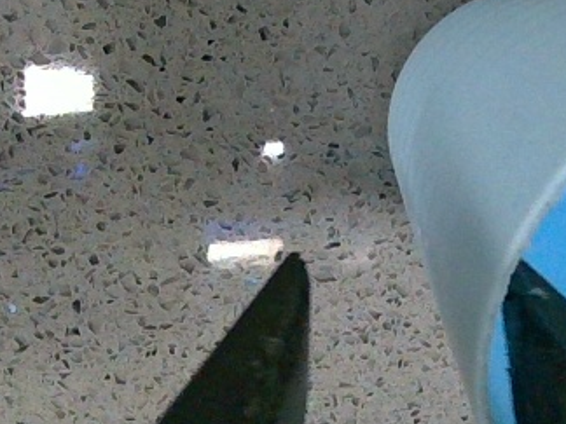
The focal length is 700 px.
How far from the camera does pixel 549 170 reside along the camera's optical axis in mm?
75

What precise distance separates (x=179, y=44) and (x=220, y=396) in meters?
0.092

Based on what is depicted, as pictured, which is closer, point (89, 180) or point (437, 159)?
point (437, 159)

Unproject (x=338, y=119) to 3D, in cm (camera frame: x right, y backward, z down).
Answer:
(1.3, -15.7, -2.1)

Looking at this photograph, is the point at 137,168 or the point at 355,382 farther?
the point at 355,382

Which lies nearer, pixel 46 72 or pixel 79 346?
pixel 46 72

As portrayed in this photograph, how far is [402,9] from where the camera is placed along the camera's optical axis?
150 mm

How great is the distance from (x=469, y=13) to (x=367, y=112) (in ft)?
0.104

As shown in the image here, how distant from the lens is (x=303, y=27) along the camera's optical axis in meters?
0.148

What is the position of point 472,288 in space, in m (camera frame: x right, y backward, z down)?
(0.023, -0.084, 0.009)

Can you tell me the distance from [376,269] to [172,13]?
0.254 feet

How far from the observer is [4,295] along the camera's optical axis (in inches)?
6.27

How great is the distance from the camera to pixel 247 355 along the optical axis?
0.079 m

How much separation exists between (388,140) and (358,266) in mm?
32

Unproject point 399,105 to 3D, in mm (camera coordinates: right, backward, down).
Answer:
(25, -148, -23)

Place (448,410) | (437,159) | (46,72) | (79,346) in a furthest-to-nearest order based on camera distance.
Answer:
(448,410) > (79,346) > (46,72) > (437,159)

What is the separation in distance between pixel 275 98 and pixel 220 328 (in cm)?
5.7

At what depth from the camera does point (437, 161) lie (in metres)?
0.111

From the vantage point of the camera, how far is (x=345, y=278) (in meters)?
0.172

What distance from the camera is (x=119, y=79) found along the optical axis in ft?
0.480

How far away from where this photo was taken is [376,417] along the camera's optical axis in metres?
0.188

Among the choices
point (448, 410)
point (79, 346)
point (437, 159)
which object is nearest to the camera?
point (437, 159)

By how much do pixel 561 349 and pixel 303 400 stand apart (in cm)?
3.5
